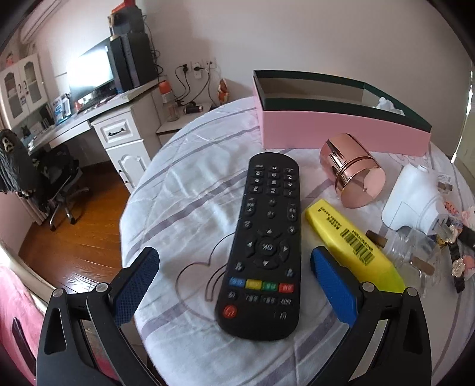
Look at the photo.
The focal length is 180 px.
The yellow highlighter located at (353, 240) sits 0.09 m from the camera.
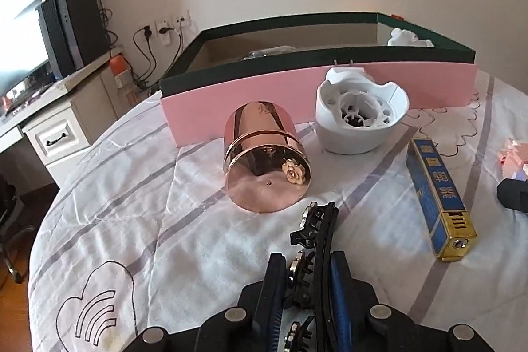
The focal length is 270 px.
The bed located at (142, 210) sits 0.15 m from the camera.
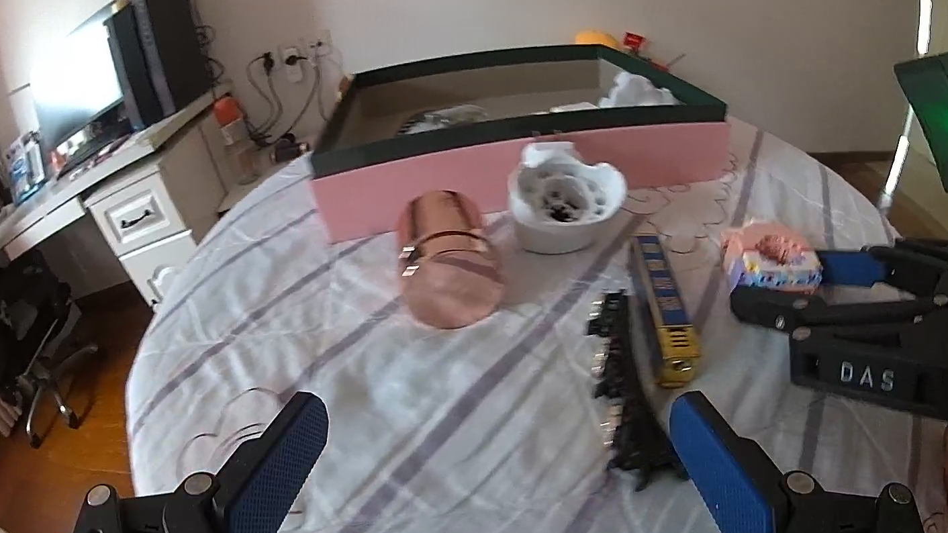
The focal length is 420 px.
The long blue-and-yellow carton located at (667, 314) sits 0.16 m from the camera.
